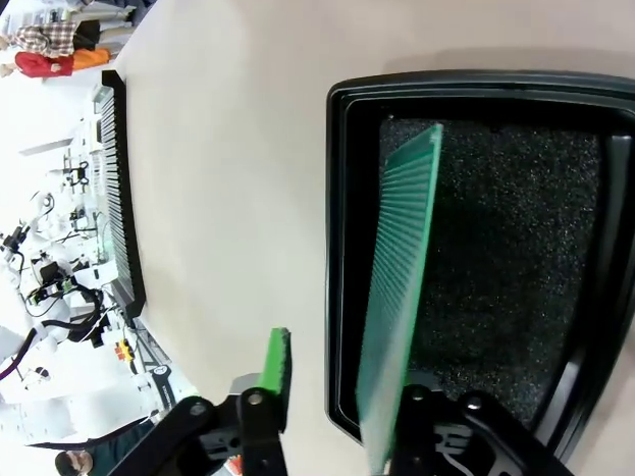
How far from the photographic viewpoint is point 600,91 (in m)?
0.078

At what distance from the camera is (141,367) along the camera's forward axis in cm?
190.1

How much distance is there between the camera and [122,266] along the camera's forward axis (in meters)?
0.706

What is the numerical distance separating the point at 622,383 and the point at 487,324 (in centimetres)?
6.9

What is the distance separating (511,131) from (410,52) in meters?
0.070

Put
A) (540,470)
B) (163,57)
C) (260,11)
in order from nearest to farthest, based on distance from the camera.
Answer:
(540,470)
(260,11)
(163,57)

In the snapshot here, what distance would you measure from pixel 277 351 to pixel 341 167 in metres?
0.087

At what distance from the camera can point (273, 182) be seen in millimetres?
264

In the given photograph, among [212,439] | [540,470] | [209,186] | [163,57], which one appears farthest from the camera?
[163,57]

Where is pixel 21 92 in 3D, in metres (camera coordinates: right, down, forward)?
(-3.869, -1.941, 3.399)

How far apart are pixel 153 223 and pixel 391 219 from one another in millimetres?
490

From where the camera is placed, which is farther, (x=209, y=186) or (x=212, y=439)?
(x=209, y=186)

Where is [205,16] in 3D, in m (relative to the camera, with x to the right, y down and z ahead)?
(-0.112, -0.221, 0.308)

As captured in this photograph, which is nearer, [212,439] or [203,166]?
[212,439]

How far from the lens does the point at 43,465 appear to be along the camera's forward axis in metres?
2.275

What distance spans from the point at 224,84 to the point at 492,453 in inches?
12.48

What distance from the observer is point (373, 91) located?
0.469ft

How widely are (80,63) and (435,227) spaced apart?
179.52 inches

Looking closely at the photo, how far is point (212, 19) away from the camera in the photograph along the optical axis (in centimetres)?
29.6

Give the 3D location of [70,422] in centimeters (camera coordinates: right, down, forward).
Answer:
(-61.6, 45.3, 68.2)

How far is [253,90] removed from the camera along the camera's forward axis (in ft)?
0.866

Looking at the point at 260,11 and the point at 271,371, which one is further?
the point at 260,11

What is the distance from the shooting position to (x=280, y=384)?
0.111m
